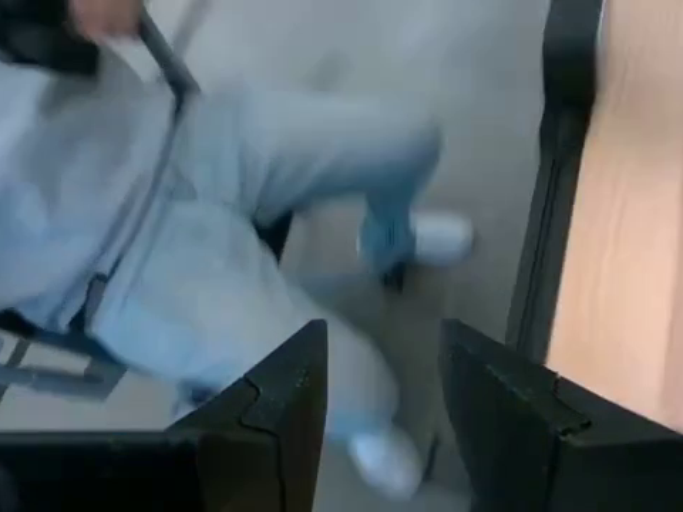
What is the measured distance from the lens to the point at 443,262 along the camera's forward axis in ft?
3.41

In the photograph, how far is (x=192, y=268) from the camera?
580 mm

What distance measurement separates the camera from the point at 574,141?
0.25 metres

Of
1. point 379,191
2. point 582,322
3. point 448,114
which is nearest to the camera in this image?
point 582,322

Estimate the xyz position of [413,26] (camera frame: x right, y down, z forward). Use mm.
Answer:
(219, -702, 1402)

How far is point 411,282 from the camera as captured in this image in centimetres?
105.0

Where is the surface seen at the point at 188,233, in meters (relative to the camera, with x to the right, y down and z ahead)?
(-0.200, -0.029, 0.596)

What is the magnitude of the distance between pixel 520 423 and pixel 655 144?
0.23m

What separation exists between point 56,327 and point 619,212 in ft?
2.00

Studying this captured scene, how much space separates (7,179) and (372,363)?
0.44 m

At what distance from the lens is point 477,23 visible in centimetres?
129.3

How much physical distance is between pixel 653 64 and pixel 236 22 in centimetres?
187.7

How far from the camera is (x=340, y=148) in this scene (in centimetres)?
67.0

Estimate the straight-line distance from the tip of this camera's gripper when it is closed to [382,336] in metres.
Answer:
0.93

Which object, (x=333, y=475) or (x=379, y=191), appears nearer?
(x=379, y=191)

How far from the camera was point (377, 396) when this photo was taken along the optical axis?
57.4cm

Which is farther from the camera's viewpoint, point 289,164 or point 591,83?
point 289,164

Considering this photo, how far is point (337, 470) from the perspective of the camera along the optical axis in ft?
3.05

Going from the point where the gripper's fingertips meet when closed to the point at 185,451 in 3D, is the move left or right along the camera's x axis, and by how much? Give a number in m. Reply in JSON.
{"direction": "left", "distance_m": 0.021}

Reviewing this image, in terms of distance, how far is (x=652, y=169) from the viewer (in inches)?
9.03

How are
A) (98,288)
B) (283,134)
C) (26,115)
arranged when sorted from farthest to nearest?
(283,134), (98,288), (26,115)

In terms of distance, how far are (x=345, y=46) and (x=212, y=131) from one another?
3.358 ft

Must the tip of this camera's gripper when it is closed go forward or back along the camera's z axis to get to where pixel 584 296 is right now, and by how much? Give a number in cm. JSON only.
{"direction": "forward", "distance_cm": 10.9}

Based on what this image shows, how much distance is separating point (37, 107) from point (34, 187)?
0.257 ft

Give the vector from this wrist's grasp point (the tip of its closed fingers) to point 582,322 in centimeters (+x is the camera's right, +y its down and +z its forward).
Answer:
(10.3, 1.2, 10.4)

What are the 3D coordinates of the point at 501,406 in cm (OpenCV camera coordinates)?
(2.5, 2.4, 7.3)
